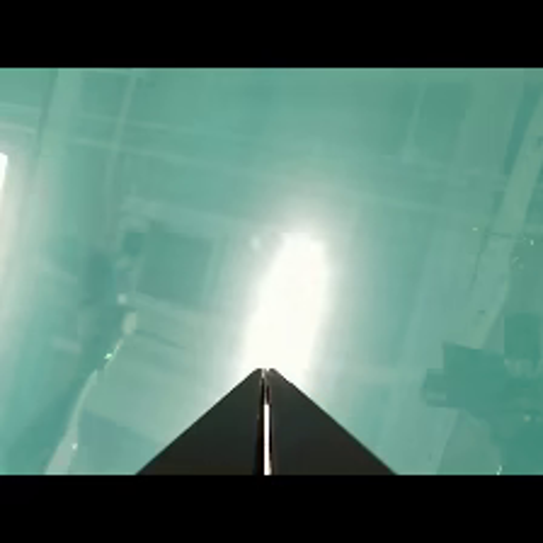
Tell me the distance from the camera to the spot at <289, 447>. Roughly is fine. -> 0.11 meters
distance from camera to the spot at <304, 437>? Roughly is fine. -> 0.12 meters
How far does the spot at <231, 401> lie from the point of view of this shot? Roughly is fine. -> 0.14 meters
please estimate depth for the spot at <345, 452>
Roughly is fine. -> 0.11 meters
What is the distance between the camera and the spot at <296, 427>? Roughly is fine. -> 0.12 meters
